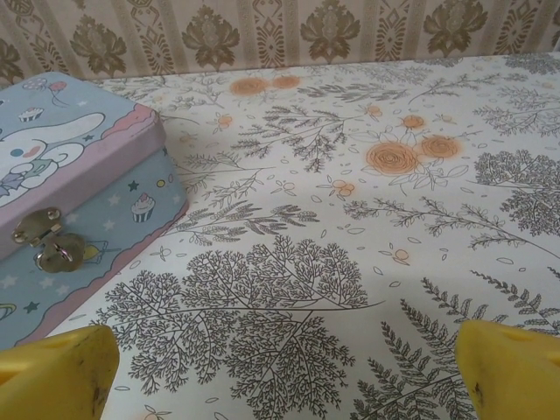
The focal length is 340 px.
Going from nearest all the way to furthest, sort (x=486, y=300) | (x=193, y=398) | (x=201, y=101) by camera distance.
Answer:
1. (x=193, y=398)
2. (x=486, y=300)
3. (x=201, y=101)

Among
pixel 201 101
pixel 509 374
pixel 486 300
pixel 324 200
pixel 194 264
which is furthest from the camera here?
pixel 201 101

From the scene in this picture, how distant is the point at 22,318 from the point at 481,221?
0.271 meters

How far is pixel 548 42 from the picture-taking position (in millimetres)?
400

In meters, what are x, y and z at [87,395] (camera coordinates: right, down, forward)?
(-0.047, 0.044, 0.081)

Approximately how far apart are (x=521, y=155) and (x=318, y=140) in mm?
158

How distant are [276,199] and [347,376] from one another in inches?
5.02

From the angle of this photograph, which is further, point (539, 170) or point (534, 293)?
point (539, 170)

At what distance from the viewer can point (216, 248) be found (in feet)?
0.724

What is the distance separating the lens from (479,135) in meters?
0.282

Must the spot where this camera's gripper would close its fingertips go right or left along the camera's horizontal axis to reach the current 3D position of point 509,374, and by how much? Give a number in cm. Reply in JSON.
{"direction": "right", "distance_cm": 4.8}

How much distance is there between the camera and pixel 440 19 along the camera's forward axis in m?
0.386

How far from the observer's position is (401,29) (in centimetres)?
39.5

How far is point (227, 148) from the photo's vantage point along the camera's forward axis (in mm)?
294

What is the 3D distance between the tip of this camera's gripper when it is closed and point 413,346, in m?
0.105

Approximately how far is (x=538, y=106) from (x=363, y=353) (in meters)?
0.285

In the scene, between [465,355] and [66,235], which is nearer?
[465,355]

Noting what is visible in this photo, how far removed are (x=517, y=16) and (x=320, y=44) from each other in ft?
0.730

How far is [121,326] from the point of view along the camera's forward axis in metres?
0.188

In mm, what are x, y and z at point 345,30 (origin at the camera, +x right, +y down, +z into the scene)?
(73, -210, 397)

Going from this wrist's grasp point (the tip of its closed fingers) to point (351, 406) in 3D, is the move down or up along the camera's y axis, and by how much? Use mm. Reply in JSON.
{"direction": "down", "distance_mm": 54}

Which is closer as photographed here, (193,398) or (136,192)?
(193,398)

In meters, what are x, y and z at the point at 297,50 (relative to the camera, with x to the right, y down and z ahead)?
(0.018, -0.195, 0.416)

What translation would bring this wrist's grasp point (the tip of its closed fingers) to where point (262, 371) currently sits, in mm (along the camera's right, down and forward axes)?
(-11, 44, 74)

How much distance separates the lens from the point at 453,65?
0.369m

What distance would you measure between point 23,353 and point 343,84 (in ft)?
1.138

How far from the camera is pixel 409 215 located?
228mm
